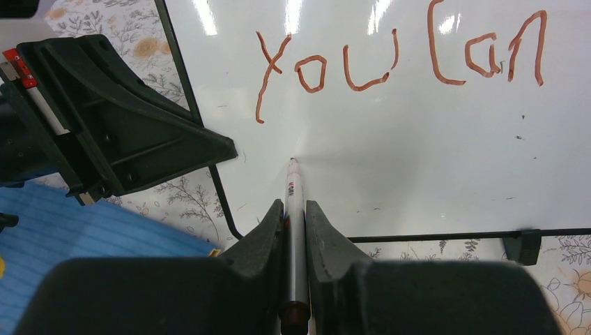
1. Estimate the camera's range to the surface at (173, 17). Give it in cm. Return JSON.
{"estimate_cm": 17.6}
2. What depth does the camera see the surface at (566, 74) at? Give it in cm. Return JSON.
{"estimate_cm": 16.5}
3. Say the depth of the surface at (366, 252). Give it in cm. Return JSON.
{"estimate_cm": 26.4}
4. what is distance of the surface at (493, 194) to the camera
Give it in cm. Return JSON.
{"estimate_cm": 21.0}
